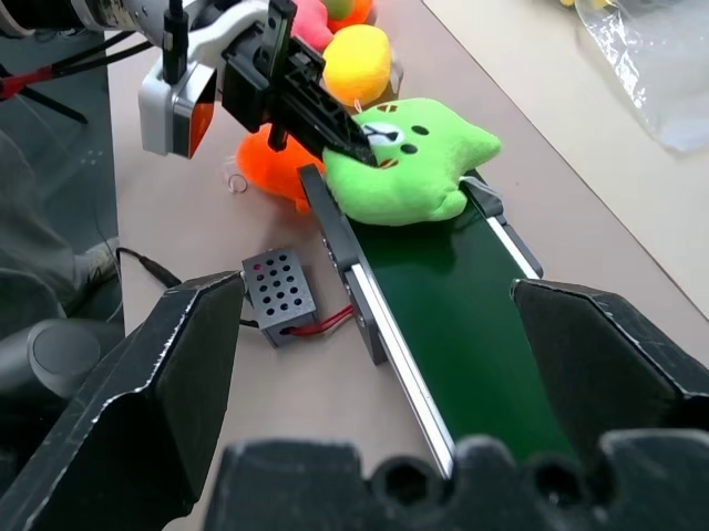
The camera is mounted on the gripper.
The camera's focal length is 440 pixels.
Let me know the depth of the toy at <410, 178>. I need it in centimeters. Roughly 24.7 cm.
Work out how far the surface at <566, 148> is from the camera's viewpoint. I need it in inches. Close to 15.1 in.
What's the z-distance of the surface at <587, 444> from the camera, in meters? The depth is 0.076 m.
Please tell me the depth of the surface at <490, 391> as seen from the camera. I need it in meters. 0.206 m or so.
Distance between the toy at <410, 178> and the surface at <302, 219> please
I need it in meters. roughly 0.140 m
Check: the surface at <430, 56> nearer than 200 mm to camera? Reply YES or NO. NO.
